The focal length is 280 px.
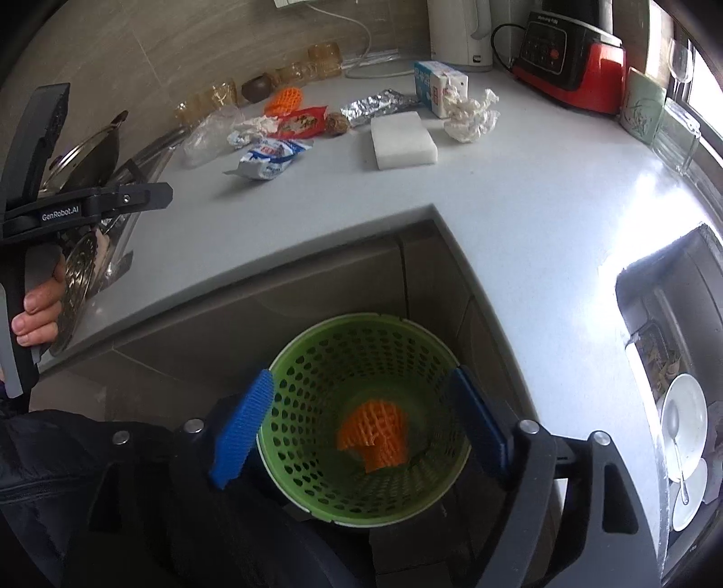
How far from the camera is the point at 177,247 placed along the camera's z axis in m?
0.273

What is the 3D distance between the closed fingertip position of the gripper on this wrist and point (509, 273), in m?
0.128

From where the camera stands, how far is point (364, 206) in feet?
0.781

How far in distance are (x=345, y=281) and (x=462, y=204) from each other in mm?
150

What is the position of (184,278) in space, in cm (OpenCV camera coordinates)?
(-17.9, -1.9, 24.2)

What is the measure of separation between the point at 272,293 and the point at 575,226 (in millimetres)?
310

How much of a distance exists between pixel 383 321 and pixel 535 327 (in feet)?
0.696

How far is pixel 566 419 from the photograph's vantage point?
124 millimetres

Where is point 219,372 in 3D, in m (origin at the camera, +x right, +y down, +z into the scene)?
(-0.241, 0.129, 0.420)

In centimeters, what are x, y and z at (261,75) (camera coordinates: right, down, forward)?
(-24.5, -54.7, 49.2)

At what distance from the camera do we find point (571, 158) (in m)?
0.233

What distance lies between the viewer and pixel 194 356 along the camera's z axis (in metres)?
0.360

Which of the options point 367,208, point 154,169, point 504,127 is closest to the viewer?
point 367,208

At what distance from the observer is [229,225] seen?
0.267 meters

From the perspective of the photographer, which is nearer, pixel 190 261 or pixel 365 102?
pixel 190 261

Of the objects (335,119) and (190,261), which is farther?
(335,119)

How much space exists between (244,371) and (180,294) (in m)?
0.241

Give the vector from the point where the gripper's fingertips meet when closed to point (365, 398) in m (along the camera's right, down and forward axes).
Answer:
(0.009, 0.162, 0.396)

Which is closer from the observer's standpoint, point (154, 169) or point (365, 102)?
point (365, 102)

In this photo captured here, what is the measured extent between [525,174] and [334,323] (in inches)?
11.38

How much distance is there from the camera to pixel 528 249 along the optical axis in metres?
0.186

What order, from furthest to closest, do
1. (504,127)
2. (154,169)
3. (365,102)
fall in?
(154,169) → (365,102) → (504,127)

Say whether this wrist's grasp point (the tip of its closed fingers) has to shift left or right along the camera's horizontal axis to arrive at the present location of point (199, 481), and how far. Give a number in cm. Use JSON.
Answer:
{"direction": "left", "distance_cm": 4.1}

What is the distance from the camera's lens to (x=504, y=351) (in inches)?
6.31

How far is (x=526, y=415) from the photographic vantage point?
14.2 centimetres

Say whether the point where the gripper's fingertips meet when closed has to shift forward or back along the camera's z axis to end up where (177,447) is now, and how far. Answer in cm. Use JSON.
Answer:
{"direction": "back", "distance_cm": 7.1}

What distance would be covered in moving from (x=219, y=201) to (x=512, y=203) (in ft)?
1.061
